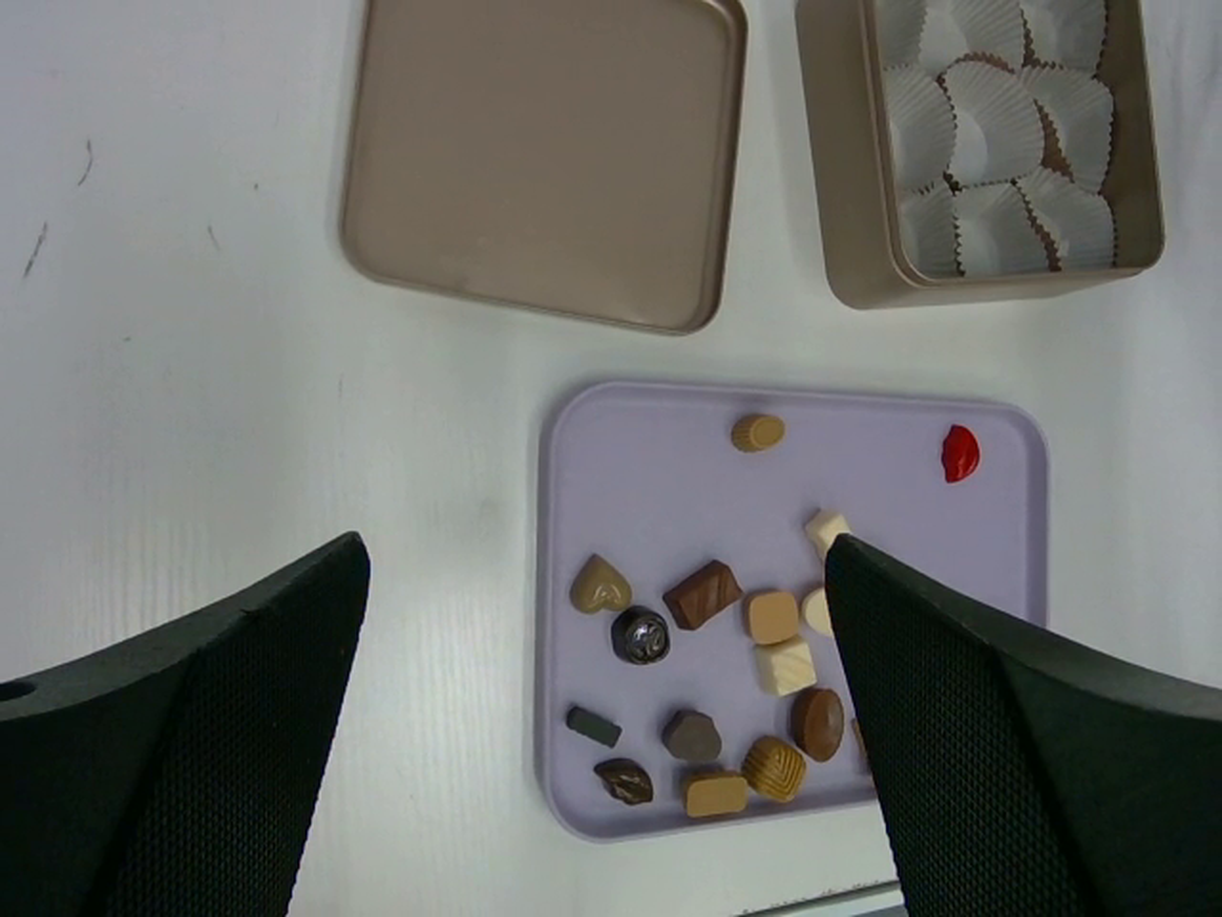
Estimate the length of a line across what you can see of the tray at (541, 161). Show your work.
Physical size ~ 18.8 cm
Opposite edges: (354, 129), (734, 169)
Size in the image = sqrt((734 - 354)**2 + (169 - 129)**2) = 382 px
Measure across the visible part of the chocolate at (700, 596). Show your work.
Physical size ~ 3.5 cm
Opposite edges: (674, 616), (731, 575)
Size in the image = sqrt((731 - 674)**2 + (616 - 575)**2) = 70 px
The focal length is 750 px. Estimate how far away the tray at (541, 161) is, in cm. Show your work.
Distance = focal length * physical size / size in the image = 750 * 18.8 / 382 = 36.9 cm
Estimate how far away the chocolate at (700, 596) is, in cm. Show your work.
Distance = focal length * physical size / size in the image = 750 * 3.5 / 70 = 37.5 cm
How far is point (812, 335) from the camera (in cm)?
40.7
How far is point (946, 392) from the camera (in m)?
0.435
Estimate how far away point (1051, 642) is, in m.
0.092
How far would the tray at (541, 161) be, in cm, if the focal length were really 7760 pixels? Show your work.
Distance = focal length * physical size / size in the image = 7760 * 18.8 / 382 = 381.9 cm
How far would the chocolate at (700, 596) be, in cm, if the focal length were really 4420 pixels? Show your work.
Distance = focal length * physical size / size in the image = 4420 * 3.5 / 70 = 221.0 cm
